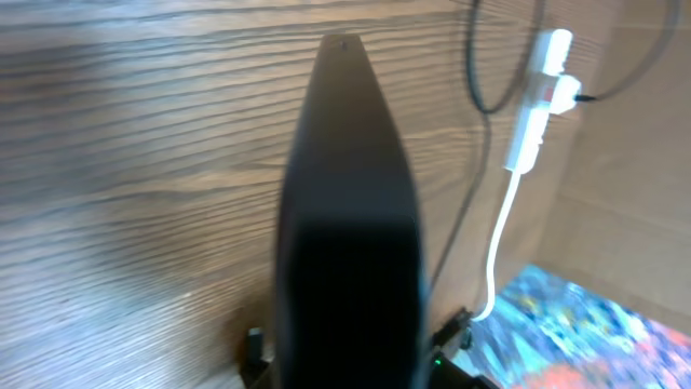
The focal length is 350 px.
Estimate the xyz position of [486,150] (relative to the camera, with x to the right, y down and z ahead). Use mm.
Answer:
(196, -63, 489)

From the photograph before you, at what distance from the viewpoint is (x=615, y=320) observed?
0.872 meters

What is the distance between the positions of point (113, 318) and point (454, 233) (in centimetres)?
42.6

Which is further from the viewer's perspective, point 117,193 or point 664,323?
point 664,323

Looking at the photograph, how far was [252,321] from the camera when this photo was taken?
0.284 metres

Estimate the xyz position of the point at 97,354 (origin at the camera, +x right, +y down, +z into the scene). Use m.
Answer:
(-0.147, 0.094, 0.205)

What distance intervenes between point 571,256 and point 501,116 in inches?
23.72

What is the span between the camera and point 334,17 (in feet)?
0.781

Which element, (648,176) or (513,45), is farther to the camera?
(648,176)

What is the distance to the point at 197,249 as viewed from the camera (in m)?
0.226

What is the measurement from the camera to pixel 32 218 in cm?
16.1

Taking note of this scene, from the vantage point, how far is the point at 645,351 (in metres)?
0.841

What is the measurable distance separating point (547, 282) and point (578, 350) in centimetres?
20.0

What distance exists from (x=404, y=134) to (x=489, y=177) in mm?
249

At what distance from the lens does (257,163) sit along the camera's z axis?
236mm

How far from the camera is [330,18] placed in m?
0.236

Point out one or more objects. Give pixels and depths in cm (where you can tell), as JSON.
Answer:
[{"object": "phone", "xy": [346, 217]}, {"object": "socket", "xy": [537, 108], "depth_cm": 49.8}]

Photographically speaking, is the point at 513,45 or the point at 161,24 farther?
the point at 513,45
